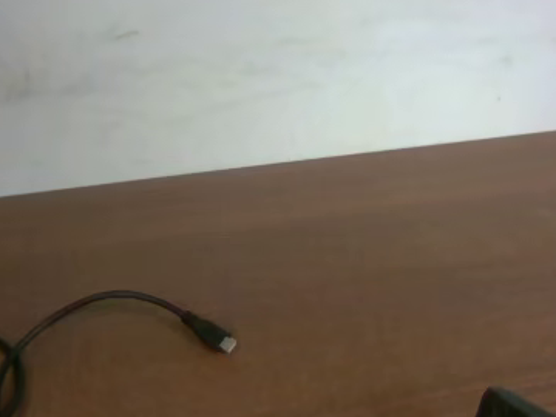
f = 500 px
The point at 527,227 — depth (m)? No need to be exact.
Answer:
Depth: 0.48 m.
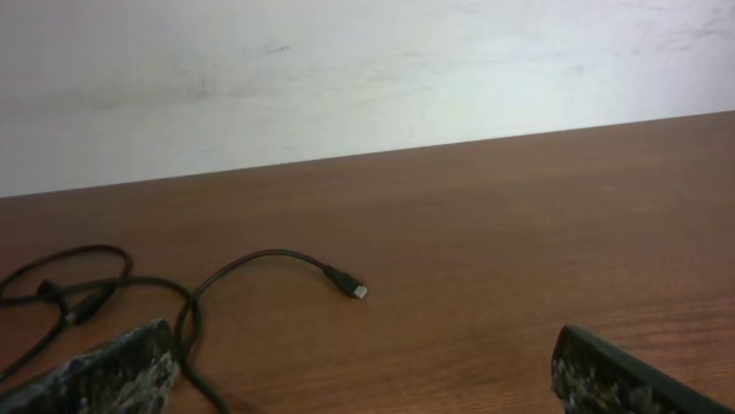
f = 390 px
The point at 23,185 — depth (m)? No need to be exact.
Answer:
Depth: 0.60 m.
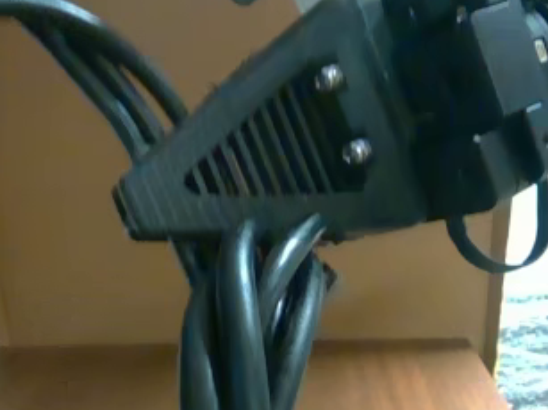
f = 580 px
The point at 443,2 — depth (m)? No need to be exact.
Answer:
Depth: 0.16 m.
